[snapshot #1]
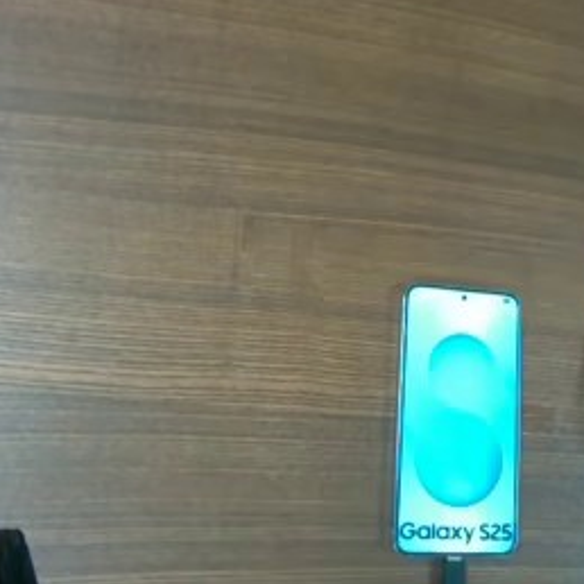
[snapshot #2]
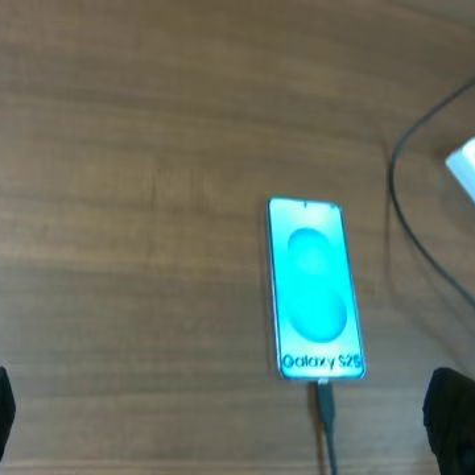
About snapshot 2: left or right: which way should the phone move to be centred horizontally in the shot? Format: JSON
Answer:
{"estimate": "left"}
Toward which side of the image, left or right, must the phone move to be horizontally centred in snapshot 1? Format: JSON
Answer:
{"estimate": "left"}
